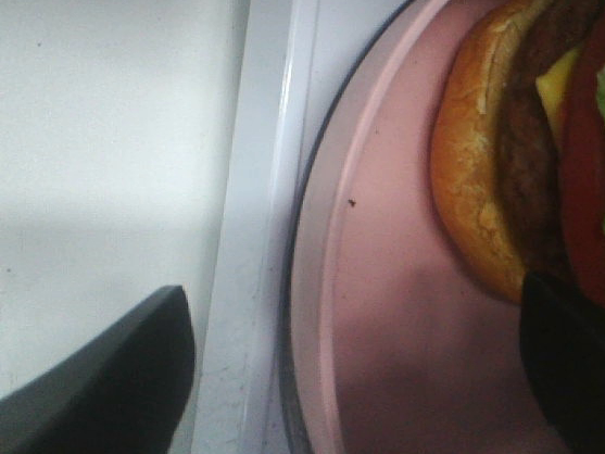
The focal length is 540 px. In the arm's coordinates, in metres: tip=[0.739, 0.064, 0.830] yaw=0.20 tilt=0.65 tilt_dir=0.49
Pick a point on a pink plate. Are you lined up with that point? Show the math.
Pink plate: at (408, 364)
Spot straight below the gripper: (271, 270)
Error right in the picture ≈ 0.043 m
Error up in the picture ≈ -0.037 m
Picture right, in the arm's axes = (cos(yaw), sin(yaw)) = (cos(0.20), sin(0.20)) = (0.980, 0.199)
Picture up, in the arm's axes = (-sin(yaw), cos(yaw)) = (-0.199, 0.980)
Move = error right × picture right + error up × picture up = 0.043 × (0.980, 0.199) + (-0.037) × (-0.199, 0.980) = (0.050, -0.028) m
New position = tip + move = (0.739, 0.064) + (0.050, -0.028) = (0.789, 0.036) m
Distance to move = √(0.050² + (-0.028)²) = 0.057 m
Lined up (within 0.02 m)? 0.057 ≥ 0.02, so no
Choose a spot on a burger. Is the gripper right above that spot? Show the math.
Burger: at (563, 143)
Spot straight below the gripper: (271, 270)
Error right in the picture ≈ 0.054 m
Error up in the picture ≈ 0.036 m
Picture right, in the arm's axes = (cos(yaw), sin(yaw)) = (cos(0.20), sin(0.20)) = (0.980, 0.199)
Picture up, in the arm's axes = (-sin(yaw), cos(yaw)) = (-0.199, 0.980)
Move = error right × picture right + error up × picture up = 0.054 × (0.980, 0.199) + 0.036 × (-0.199, 0.980) = (0.046, 0.046) m
New position = tip + move = (0.739, 0.064) + (0.046, 0.046) = (0.785, 0.110) m
Distance to move = √(0.046² + 0.046²) = 0.065 m
Lined up (within 0.02 m)? 0.065 ≥ 0.02, so no
